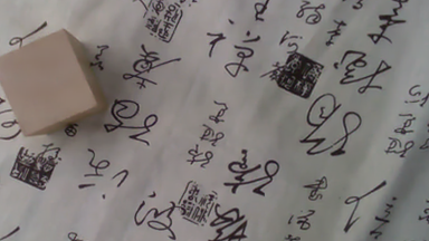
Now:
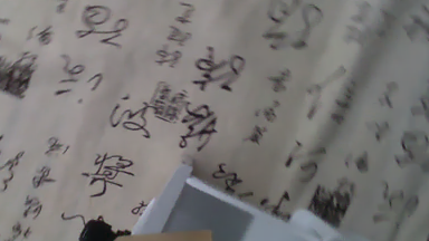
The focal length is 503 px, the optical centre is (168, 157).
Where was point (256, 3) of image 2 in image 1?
[293, 106]
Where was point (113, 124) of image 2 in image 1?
[137, 222]
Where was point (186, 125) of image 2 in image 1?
[214, 228]
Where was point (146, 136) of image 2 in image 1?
[172, 237]
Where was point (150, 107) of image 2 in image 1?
[177, 207]
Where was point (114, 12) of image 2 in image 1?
[144, 108]
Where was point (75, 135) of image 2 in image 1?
[96, 231]
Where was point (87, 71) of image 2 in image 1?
[113, 167]
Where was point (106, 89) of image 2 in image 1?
[132, 186]
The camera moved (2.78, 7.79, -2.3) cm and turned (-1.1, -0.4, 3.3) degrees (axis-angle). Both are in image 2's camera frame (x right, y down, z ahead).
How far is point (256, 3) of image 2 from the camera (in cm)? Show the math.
Match in image 1: (293, 106)
Lens distortion: small
With the camera's turn undone = (293, 106) rotated by (1.1, 0.4, -3.3) degrees = (294, 89)
Disparity in y = 89 − 3 = 86 px
Pixels from centre = 89 − 157 = -68 px
Depth = (focal length × move down − pixels from centre × move ahead) / disparity = (503 × 7.79 − (-68) × (-2.3)) / 86 = (3918.37 − 156.4) / 86 = 3761.97 / 86 = 43.7 cm
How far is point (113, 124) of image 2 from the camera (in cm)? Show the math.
Match in image 1: (137, 222)
Lens distortion: small
With the camera's turn undone = (137, 222) rotated by (1.1, 0.4, -3.3) degrees = (144, 214)
Disparity in y = 214 − 124 = 90 px
Pixels from centre = 214 − 157 = 57 px
Depth = (focal length × move down − pixels from centre × move ahead) / disparity = (503 × 7.79 − 57 × (-2.3)) / 90 = (3918.37 − (-131.1)) / 90 = 4049.47 / 90 = 45.0 cm
